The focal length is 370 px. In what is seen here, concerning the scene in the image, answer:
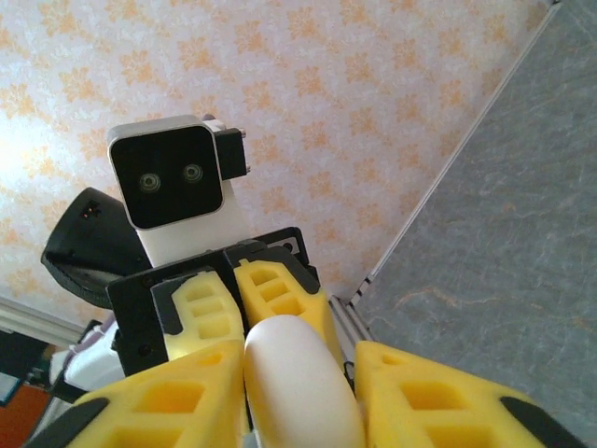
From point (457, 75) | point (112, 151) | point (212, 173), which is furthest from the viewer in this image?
point (457, 75)

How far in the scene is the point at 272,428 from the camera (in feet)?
0.242

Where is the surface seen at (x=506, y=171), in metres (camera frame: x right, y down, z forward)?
(0.297, -0.072, 0.525)

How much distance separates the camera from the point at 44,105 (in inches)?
22.35

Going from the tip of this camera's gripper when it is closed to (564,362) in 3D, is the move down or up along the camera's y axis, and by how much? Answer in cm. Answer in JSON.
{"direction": "down", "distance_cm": 10.0}

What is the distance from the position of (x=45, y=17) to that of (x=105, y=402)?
0.677m

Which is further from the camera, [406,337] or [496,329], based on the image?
[406,337]

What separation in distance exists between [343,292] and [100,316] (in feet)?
1.575

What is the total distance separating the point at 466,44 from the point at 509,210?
1.242ft

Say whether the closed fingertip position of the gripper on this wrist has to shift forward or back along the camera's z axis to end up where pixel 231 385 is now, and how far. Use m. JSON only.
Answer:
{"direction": "back", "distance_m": 0.025}

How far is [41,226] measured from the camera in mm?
616

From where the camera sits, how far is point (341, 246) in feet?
2.454

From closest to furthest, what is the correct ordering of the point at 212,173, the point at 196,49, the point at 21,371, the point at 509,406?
1. the point at 509,406
2. the point at 212,173
3. the point at 196,49
4. the point at 21,371

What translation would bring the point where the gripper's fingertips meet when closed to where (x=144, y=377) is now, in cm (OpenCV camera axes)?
(-3.1, -0.4, -2.2)

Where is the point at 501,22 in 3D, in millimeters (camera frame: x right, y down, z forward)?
(379, -377, 688)

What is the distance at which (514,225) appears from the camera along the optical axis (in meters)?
0.468

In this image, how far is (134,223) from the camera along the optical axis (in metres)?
0.154

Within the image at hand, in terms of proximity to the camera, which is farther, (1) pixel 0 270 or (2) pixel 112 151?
(1) pixel 0 270

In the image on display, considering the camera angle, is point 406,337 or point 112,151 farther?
point 406,337

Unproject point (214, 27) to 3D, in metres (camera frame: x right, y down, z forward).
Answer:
(-0.143, -0.314, 0.588)

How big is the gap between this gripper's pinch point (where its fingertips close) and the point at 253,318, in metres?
0.044

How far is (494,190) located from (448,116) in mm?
251

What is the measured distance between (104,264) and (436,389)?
0.220 metres

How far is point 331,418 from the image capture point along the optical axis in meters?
0.072

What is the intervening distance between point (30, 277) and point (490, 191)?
77.6cm

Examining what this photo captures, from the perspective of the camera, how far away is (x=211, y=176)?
0.160 m

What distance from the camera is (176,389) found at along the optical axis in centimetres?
7.1
